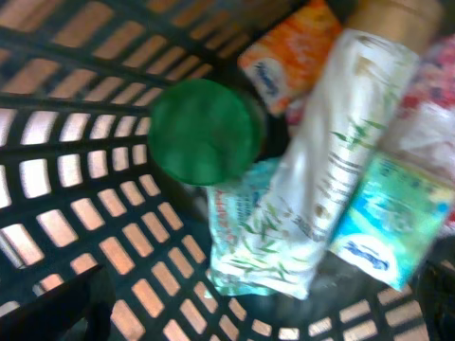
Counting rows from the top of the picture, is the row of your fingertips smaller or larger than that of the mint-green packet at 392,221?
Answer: Larger
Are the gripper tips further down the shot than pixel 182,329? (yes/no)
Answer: No
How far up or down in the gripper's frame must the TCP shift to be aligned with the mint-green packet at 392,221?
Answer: Down: 1.3 inches
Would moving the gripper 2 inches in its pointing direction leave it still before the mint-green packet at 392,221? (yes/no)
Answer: Yes
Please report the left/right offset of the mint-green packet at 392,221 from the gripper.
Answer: Right: 2.9 inches
